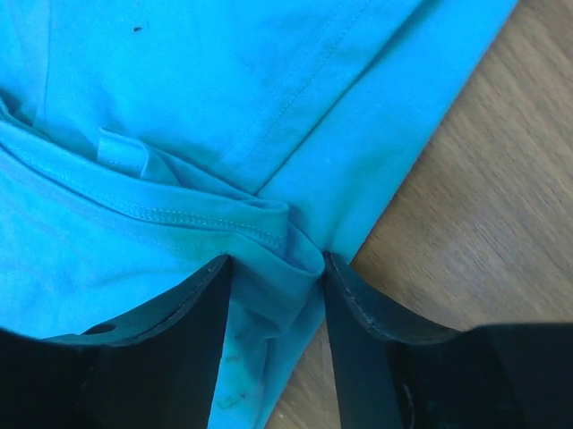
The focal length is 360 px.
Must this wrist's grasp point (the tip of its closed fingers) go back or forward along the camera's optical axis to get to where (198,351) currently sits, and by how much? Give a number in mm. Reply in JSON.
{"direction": "back", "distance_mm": 65}

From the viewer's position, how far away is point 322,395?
0.168 metres

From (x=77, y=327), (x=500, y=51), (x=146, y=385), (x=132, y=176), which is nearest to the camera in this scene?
(x=146, y=385)

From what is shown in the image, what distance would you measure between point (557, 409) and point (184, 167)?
134 mm

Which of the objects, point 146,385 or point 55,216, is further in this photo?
point 55,216

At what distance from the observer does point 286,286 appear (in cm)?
14.5

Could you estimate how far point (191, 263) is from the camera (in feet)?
0.500

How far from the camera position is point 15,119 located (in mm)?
145

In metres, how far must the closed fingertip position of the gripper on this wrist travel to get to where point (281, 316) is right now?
0.024

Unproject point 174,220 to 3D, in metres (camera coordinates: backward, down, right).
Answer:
(-0.144, 0.001, -0.046)

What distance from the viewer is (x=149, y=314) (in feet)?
0.279

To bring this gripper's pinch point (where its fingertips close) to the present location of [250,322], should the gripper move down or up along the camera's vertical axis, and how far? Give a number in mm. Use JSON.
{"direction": "down", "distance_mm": 27}

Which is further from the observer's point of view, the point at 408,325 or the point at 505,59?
the point at 505,59

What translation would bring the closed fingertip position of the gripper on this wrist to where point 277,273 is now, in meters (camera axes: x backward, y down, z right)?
(0.005, 0.004, 0.001)

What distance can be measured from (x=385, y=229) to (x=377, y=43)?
6.9 centimetres

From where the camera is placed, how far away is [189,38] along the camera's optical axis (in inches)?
5.29

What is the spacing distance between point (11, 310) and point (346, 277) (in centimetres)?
18.3

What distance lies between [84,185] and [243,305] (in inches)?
3.29

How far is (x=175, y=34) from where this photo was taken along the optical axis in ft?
0.442

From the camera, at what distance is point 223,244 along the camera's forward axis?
146 millimetres

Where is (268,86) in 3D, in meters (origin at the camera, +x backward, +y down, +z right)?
(-0.132, -0.049, -0.007)

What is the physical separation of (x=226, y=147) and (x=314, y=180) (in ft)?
0.122

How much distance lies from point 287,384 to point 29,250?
14.2 cm

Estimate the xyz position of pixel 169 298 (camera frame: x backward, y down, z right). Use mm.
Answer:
(-95, 22, -32)

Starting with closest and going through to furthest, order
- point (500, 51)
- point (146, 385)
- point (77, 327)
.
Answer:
point (146, 385), point (500, 51), point (77, 327)

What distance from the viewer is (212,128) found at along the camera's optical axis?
0.458ft

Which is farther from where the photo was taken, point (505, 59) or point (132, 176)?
point (132, 176)
